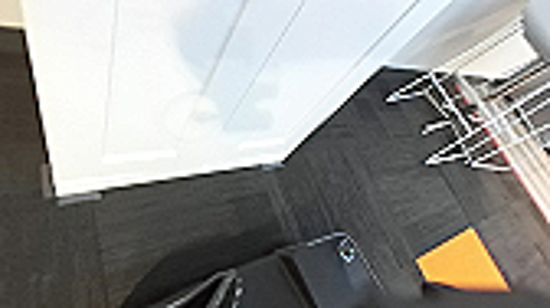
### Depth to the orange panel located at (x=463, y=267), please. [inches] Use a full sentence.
Relative to the camera, the orange panel located at (x=463, y=267) sits at a depth of 60.0 inches.

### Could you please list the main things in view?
White panelled surface, dark flooring, white wire rack, orange piece, black gripper

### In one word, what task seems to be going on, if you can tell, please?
Unclear

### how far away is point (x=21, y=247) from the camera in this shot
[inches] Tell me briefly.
The depth of point (x=21, y=247) is 28.5 inches.

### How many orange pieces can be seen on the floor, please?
There is one orange piece on the floor.

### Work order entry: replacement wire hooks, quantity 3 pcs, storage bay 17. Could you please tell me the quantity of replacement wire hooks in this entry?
3 pcs

